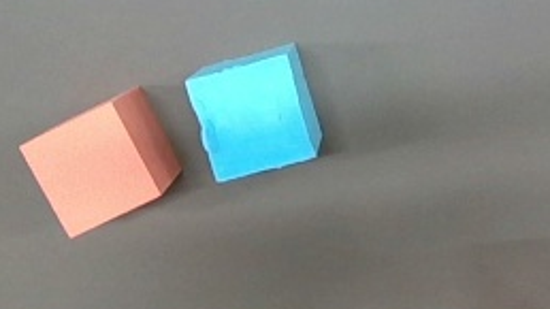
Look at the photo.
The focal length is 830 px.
Width across the sky-blue block at (254,105), please. Measure in cm.
~6.2cm
Before the grasp: does the orange block at (107,163) fit within a 3cm grip aperture? Reply YES or NO.
NO
